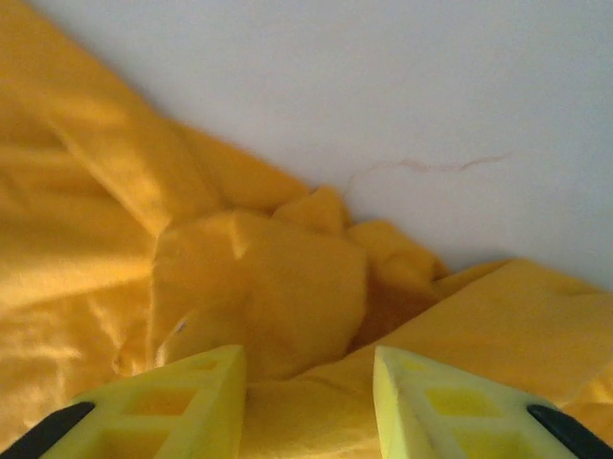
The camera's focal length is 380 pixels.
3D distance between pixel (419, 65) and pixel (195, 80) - 10.0 centimeters
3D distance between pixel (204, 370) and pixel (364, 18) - 15.6 centimeters
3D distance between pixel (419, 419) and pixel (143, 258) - 14.5 centimeters
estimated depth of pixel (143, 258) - 17.1 centimeters
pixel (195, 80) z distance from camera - 17.0 centimeters
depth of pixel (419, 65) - 16.5 centimeters
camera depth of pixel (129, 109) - 16.3 centimeters
